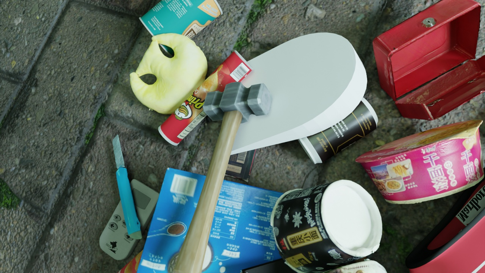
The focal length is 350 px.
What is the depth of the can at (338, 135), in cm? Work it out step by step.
Edge pixels: (306, 153), (374, 110)
Actual size parallel to the image plane ≈ 14.1 cm
Size in pixels = sqrt((374 - 306)^2 + (153 - 110)^2) = 80 px
Depth = focal length * actual size / size in pixels = 350 * 14.1 / 80 = 61.7 cm
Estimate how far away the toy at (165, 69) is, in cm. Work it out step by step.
Edge pixels: (190, 39), (148, 108)
Actual size parallel to the image plane ≈ 16.5 cm
Size in pixels = sqrt((190 - 148)^2 + (108 - 39)^2) = 81 px
Depth = focal length * actual size / size in pixels = 350 * 16.5 / 81 = 71.3 cm
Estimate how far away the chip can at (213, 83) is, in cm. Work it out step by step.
Edge pixels: (244, 58), (164, 139)
Actual size parallel to the image plane ≈ 22.1 cm
Size in pixels = sqrt((244 - 164)^2 + (139 - 58)^2) = 114 px
Depth = focal length * actual size / size in pixels = 350 * 22.1 / 114 = 67.9 cm
